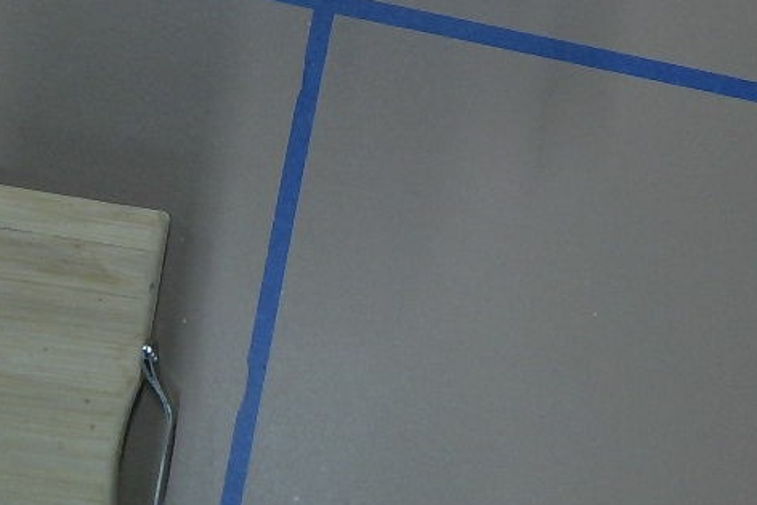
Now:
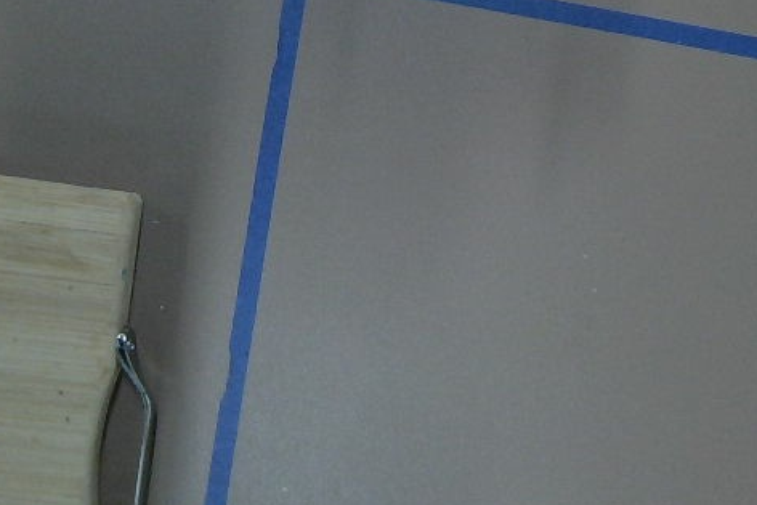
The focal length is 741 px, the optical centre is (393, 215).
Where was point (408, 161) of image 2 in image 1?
[422, 187]
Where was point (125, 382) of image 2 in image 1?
[148, 391]
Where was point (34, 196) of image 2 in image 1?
[69, 211]
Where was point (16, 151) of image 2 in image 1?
[51, 168]
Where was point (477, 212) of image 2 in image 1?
[485, 237]
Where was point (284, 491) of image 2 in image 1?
[296, 500]
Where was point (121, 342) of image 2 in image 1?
[146, 353]
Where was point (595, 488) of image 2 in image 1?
[592, 503]
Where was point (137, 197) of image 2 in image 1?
[165, 216]
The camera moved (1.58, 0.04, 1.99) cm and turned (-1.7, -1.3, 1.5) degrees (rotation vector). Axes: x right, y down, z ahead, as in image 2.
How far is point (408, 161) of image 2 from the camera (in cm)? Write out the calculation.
Same point in image 1: (422, 187)
Lens distortion: small
Without the rotation = (422, 187) rotated by (1.7, 1.3, -1.5) degrees = (438, 164)
Parallax in x = 438 - 408 = 30 px
Pixels from centre = 438 - 393 = 45 px
Depth = (focal length * move right - pixels from centre * move ahead) / parallax = (741 * 1.58 - 45 * 1.99) / 30 = (1170.78 - 89.55) / 30 = 1081.23 / 30 = 36.0 cm
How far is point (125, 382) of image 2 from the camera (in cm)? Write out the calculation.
Same point in image 1: (148, 391)
Lens distortion: small
Without the rotation = (148, 391) rotated by (1.7, 1.3, -1.5) degrees = (172, 373)
Parallax in x = 172 - 125 = 47 px
Pixels from centre = 172 - 393 = -221 px
Depth = (focal length * move right - pixels from centre * move ahead) / parallax = (741 * 1.58 - (-221) * 1.99) / 47 = (1170.78 - (-439.79)) / 47 = 1610.57 / 47 = 34.3 cm
